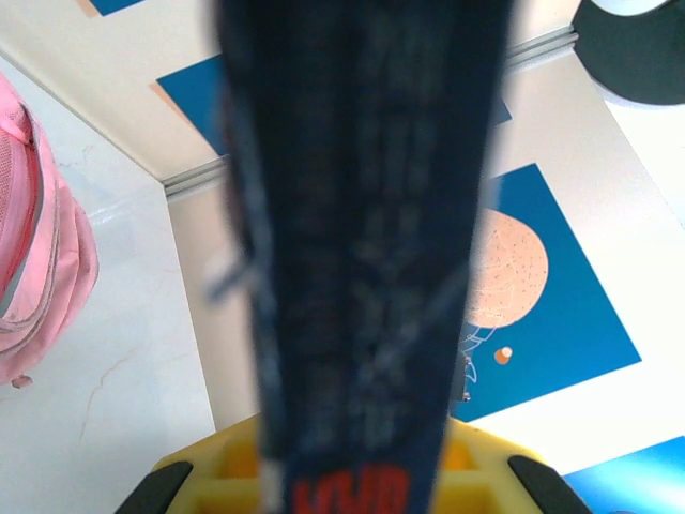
Of the bag at pixel [32, 246] and the spot at [126, 257], is the latter farther from the camera?
Yes.
Find the distance between the spot at [119, 147] and the camera.
76.7 centimeters.
dist the spot at [571, 477] to the bag at pixel [32, 246]?
80.0 centimeters.
What is the depth value of the spot at [571, 477]?
68.2 centimeters.
